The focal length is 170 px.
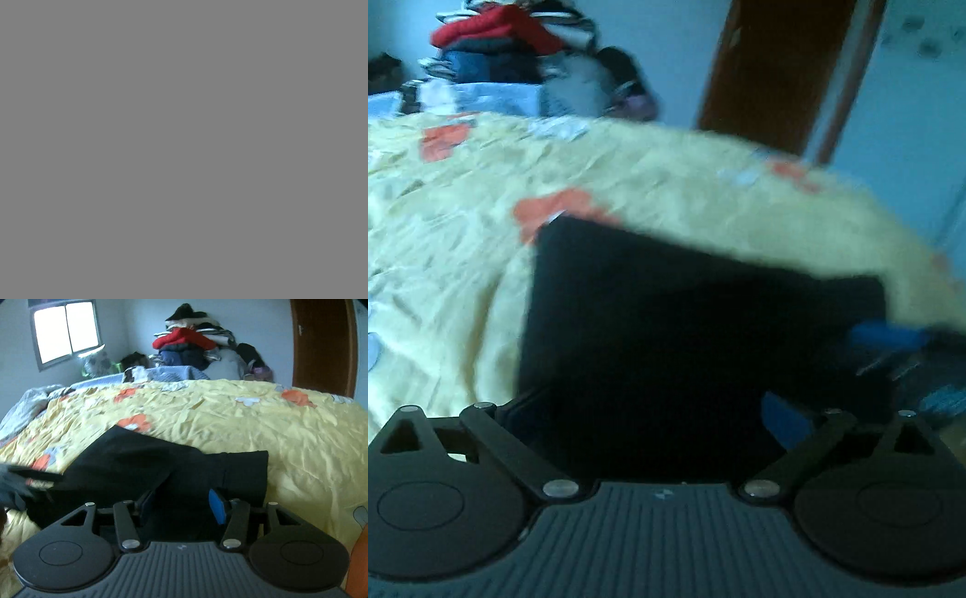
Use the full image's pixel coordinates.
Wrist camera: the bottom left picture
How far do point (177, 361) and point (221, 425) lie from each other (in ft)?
4.967

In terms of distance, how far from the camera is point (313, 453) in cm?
19.6

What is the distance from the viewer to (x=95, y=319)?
179.4 centimetres

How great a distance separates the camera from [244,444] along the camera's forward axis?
0.242m

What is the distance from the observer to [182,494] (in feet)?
0.473

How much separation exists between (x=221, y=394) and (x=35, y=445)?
55.4 centimetres

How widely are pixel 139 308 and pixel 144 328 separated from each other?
1.254ft

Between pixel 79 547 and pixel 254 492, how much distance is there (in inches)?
4.62

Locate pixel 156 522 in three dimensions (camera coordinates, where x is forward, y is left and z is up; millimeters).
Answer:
(136, 22, -58)

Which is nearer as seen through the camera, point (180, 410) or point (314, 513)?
point (314, 513)

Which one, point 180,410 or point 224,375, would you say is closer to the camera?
point 180,410

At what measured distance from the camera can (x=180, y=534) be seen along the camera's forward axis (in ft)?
0.416

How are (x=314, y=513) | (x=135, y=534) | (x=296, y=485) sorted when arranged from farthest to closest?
1. (x=296, y=485)
2. (x=314, y=513)
3. (x=135, y=534)

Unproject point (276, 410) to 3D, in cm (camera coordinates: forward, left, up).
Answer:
(31.3, -19.5, 8.9)

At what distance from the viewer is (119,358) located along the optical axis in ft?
7.859

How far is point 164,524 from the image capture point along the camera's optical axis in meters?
0.134

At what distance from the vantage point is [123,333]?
2.327 metres
